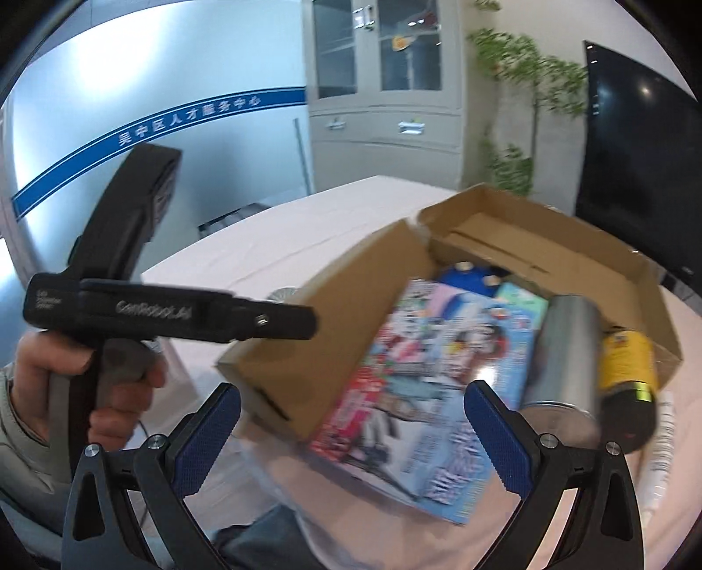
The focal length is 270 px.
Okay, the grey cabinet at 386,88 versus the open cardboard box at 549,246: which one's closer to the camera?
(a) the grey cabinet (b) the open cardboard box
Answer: (b)
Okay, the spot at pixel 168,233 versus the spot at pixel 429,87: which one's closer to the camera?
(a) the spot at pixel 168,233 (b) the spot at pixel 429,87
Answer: (b)
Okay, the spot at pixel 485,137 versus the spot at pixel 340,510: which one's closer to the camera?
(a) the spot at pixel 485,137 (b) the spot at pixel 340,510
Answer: (b)
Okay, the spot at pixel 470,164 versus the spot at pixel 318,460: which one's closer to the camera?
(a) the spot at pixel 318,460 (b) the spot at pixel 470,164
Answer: (a)
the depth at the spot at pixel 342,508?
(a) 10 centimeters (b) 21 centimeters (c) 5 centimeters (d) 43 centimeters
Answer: (b)
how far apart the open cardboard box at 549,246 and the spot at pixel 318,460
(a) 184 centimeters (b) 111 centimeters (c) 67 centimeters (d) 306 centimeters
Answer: (c)
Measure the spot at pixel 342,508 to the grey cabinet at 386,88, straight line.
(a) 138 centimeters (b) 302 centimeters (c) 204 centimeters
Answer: (a)
